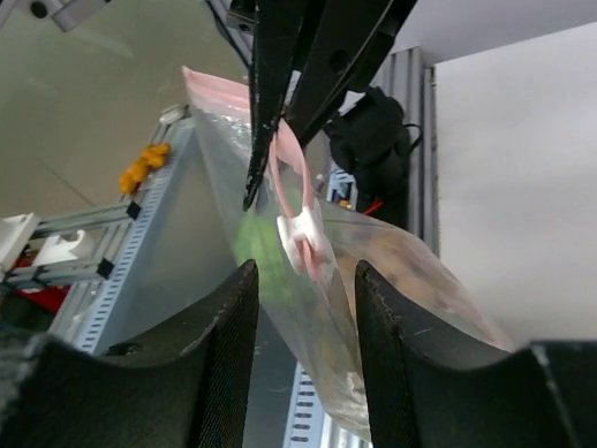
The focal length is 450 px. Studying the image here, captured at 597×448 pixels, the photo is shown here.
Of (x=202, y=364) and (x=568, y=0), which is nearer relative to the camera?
(x=202, y=364)

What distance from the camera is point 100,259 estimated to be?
72.0 centimetres

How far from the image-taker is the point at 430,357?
0.233 feet

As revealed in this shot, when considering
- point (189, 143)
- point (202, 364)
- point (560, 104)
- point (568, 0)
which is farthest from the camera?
point (189, 143)

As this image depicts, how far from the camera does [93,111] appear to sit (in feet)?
4.839

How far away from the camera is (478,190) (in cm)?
51.8

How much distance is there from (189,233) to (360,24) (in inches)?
22.72

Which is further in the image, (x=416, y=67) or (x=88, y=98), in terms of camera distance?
(x=88, y=98)

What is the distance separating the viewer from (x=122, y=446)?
5.2 cm

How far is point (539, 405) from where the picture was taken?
0.037m

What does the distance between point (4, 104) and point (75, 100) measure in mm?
195

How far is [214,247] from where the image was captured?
65.8 cm

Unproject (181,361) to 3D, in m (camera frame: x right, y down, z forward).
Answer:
(-0.018, 0.021, 0.068)

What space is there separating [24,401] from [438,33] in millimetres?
822

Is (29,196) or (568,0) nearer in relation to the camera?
(568,0)

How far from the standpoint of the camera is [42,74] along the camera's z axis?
4.439 feet

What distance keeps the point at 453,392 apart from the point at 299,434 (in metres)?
0.438

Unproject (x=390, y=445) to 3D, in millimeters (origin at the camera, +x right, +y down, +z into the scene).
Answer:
(18, 43, 87)

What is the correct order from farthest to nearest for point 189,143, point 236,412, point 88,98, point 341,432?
point 88,98, point 189,143, point 341,432, point 236,412

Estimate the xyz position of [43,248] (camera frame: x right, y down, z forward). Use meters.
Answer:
(-0.470, 0.044, 0.834)

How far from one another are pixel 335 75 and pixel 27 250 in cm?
86.7

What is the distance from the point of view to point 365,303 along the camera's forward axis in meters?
0.124

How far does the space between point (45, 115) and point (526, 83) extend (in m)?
1.387
